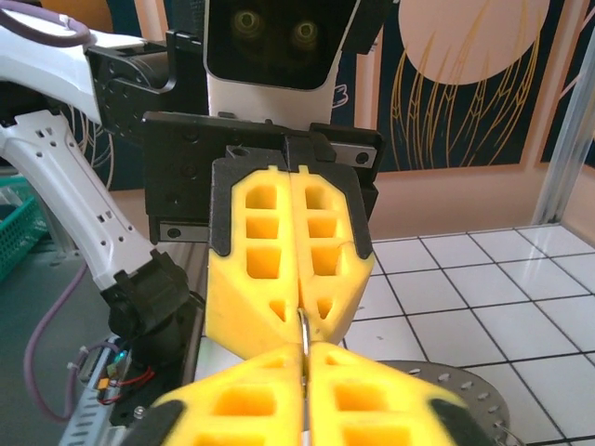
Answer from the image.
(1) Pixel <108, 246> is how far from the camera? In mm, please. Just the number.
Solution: 390
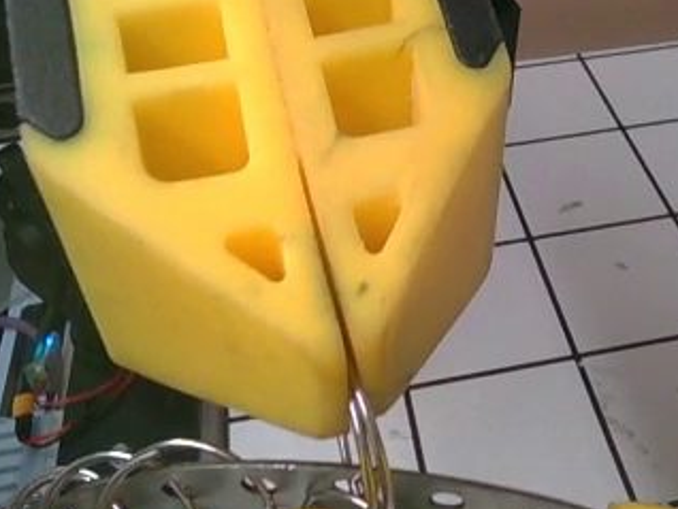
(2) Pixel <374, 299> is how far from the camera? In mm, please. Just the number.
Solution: 80
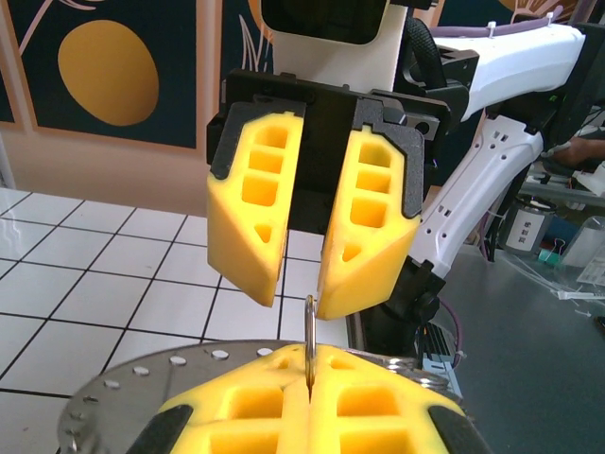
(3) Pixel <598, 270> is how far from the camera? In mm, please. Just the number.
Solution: 704
